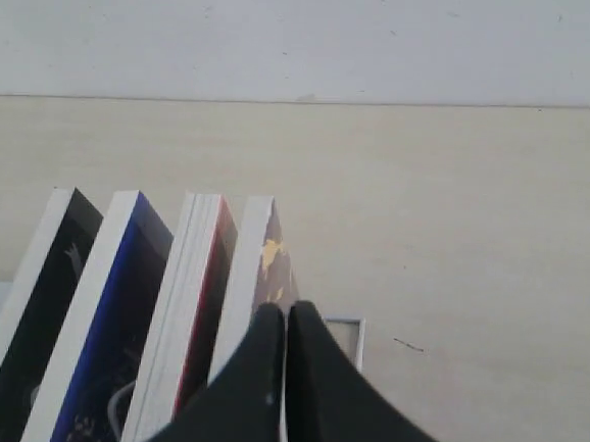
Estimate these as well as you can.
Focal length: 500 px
what's the real distance the surface at x=535, y=279 to the surface at x=543, y=244
(in centimetres) A rough figure will do. 3 cm.
From where this photo was taken, how far away is the surface at x=471, y=252 (centimetres)? A rough figure will do. 41 cm.
How far is the surface at x=280, y=166 beyond the surface at x=238, y=264 as seen from the camera (centimetres)? A rough figure will do. 29 cm.
Is the surface at x=312, y=172 farther from the camera than the surface at x=543, y=244, or is it the other way around? The surface at x=312, y=172.
